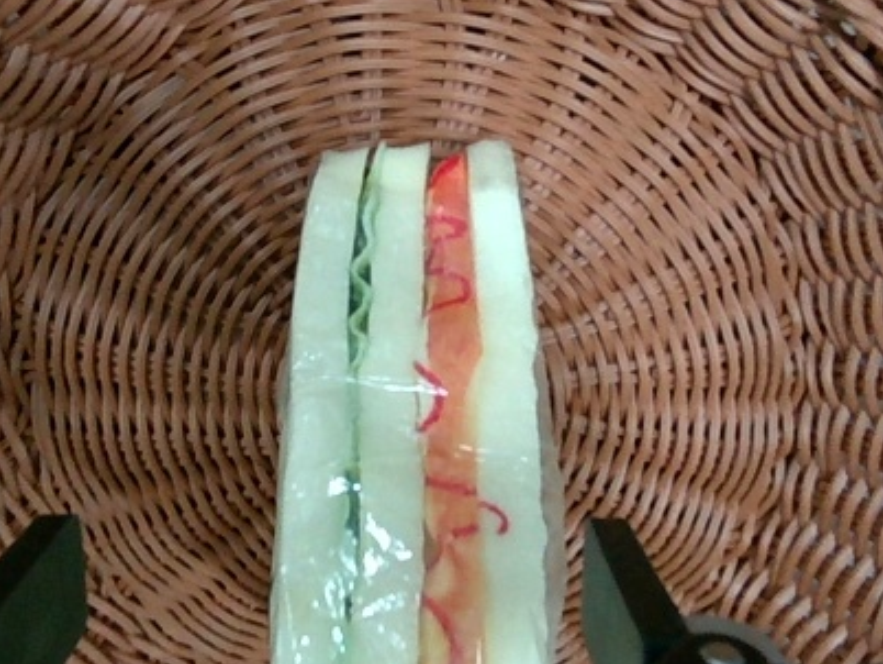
jaw alignment to the sandwich at <409, 467>:
13 mm to the right, 13 mm up
EE-frame vertical error the basket at <23, 157>:
68 mm up
TCP lateral offset to the basket at <23, 157>:
83 mm to the left
